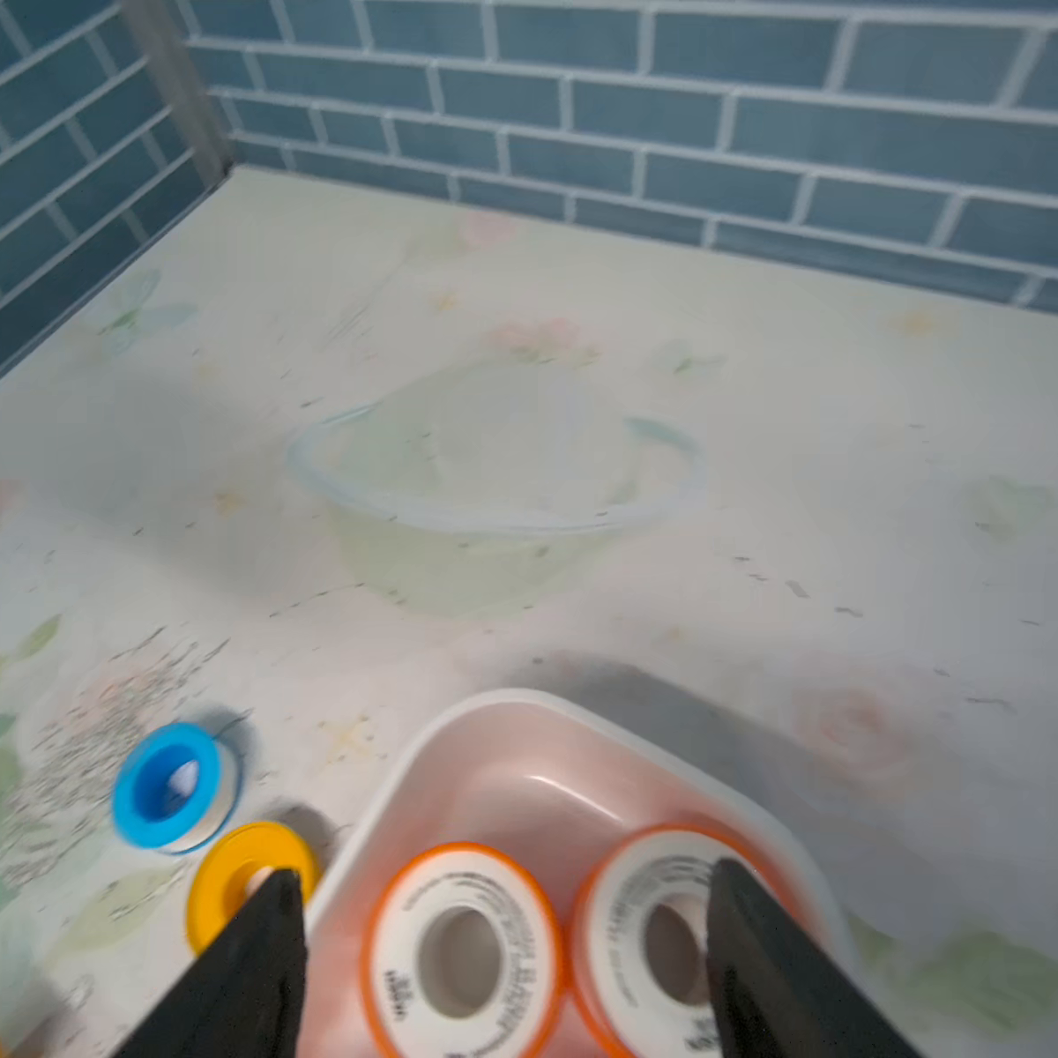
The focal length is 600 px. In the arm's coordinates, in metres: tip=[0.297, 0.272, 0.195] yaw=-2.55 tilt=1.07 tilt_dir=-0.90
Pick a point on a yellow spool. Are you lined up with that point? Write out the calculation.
Yellow spool: pixel (261, 846)
Spot straight below the gripper: (550, 939)
Offset right in the picture: about -0.133 m
Offset up in the picture: about 0.035 m
Picture right, in the arm's axes = (cos(yaw), sin(yaw)) = (cos(-2.55), sin(-2.55)) = (-0.830, -0.558)
Picture up, in the arm's axes = (-sin(yaw), cos(yaw)) = (0.558, -0.830)
Move = offset right * picture right + offset up * picture up = -0.133 * (-0.830, -0.558) + 0.035 * (0.558, -0.830) = (0.130, 0.045) m
Target = tip + move = (0.297, 0.272) + (0.130, 0.045) = (0.427, 0.317) m
Distance to move = sqrt(0.130^2 + 0.045^2) = 0.138 m
Lined up (within 0.02 m)? 0.138 >= 0.02, so no
